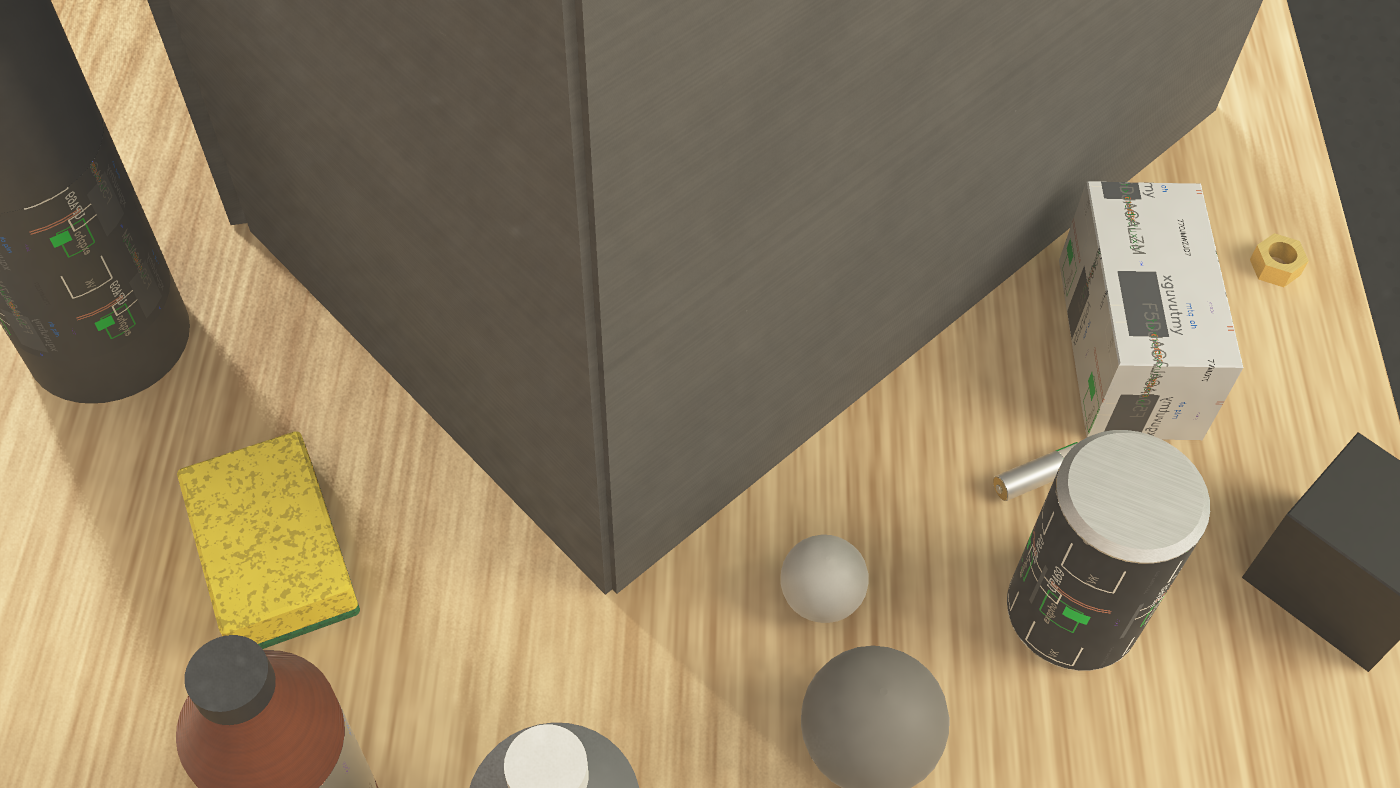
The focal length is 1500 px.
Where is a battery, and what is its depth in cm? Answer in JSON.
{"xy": [1030, 474], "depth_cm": 77.6}
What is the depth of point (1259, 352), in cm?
83.9
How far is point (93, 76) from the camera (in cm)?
93.9
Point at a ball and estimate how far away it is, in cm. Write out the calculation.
Pixel: (824, 578)
Endpoints: (781, 579), (868, 579)
Size in the image = 868 - 781 = 87 px
True size ~ 4.1 cm
Distance from the camera = focal length * true size / size in the image = 1500 * 4.1 / 87 = 70.7 cm
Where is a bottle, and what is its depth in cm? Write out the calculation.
Pixel: (264, 722)
Endpoints: (181, 711), (342, 711)
Size in the image = 342 - 181 = 161 px
True size ~ 6.0 cm
Distance from the camera = focal length * true size / size in the image = 1500 * 6.0 / 161 = 55.9 cm
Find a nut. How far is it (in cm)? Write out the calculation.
Pixel: (1281, 251)
Endpoints: (1253, 252), (1304, 268)
Size in the image = sqrt((1304 - 1253)**2 + (268 - 252)**2) = 53 px
True size ~ 2.9 cm
Distance from the camera = focal length * true size / size in the image = 1500 * 2.9 / 53 = 82.1 cm
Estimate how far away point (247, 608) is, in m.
0.71
